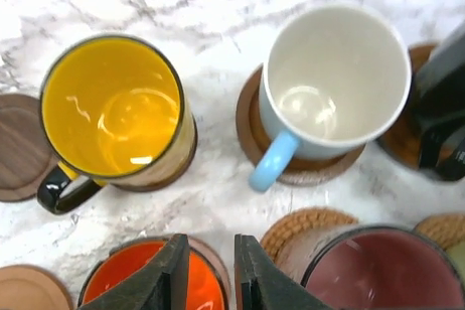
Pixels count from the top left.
### Does the TCP fall short of the light blue cup located at (335, 75) after 3 inches along its heading? True or false?
true

### distance gripper fingertips→the yellow cup located at (119, 125) in inches? Say it as you would aloud.
eight inches

### Is the gap between the fingertips and the tan coaster located at (306, 218) smaller than 13 inches? True or false?
true

### Horizontal alignment with the woven coaster located at (447, 228) requires moving which way, left or right?
right

### Distance of the dark coaster located at (4, 153) from the lens in inches? Say it as you would aloud.
thirteen inches

### Quick check: fingertips to the woven coaster located at (447, 228), along the approach axis, how far in inches? Say it as you would aloud.
four inches

### Gripper needs to go left or right to reach the dark coaster located at (4, 153)?
left

